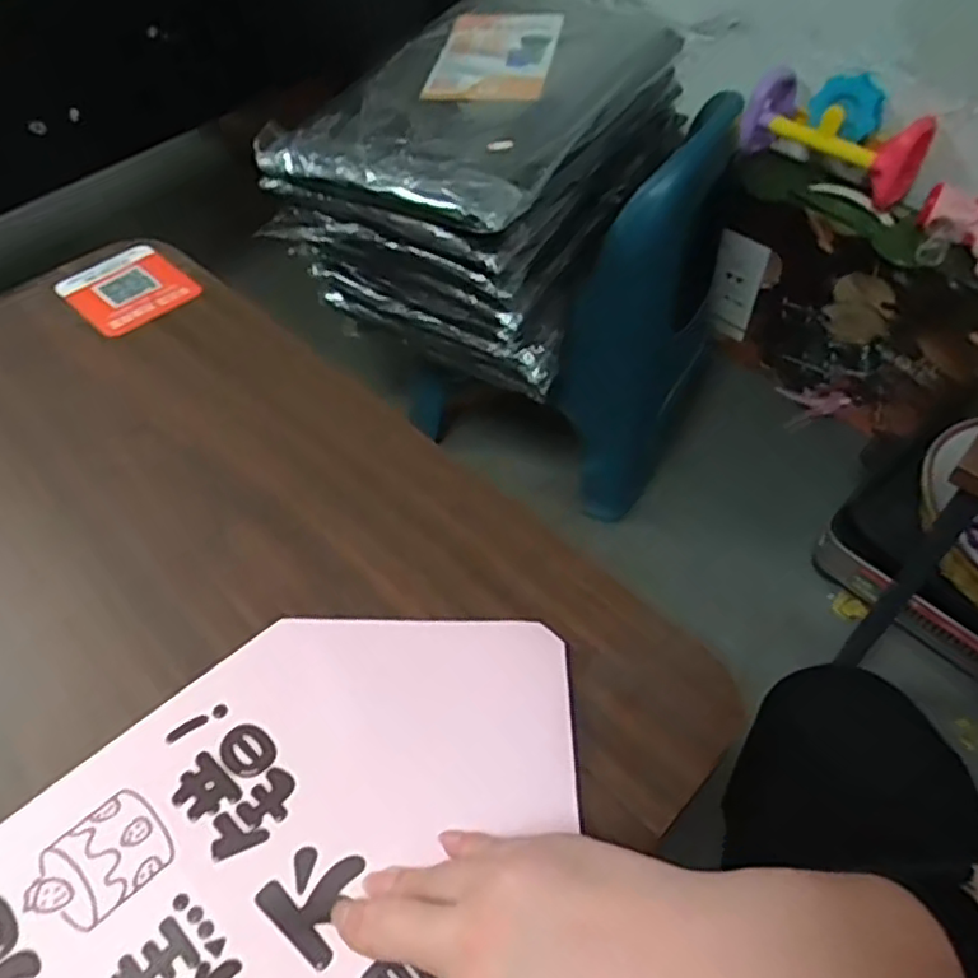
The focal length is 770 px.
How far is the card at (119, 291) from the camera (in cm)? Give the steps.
Opposite edges: (55, 287), (201, 292)
True span ≈ 11.3 cm
Apparent span = √((201 − 55)² + (292 − 287)²) = 146 px
Distance from the camera = focal length × true span / apparent span = 770 × 11.3 / 146 = 59.6 cm
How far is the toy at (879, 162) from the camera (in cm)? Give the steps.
Opposite edges: (749, 99), (919, 170)
True span ≈ 25.6 cm
Apparent span = √((919 − 749)² + (170 − 99)²) = 184 px
Distance from the camera = focal length × true span / apparent span = 770 × 25.6 / 184 = 107.1 cm
